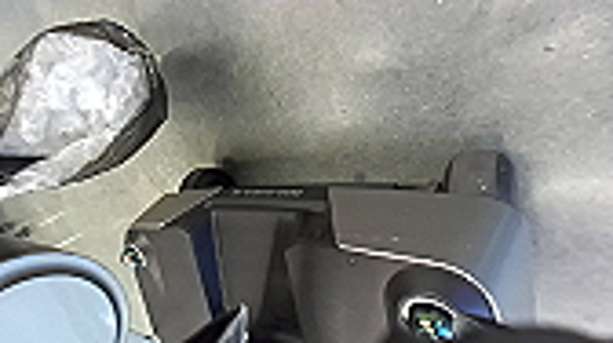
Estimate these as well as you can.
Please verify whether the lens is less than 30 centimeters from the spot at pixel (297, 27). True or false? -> false
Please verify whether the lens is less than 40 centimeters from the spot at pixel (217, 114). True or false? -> false
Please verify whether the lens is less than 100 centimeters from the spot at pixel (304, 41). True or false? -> true
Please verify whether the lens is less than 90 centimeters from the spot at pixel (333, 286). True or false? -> true
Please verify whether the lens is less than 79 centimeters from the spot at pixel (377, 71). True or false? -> true
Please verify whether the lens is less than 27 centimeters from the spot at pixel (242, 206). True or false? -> false
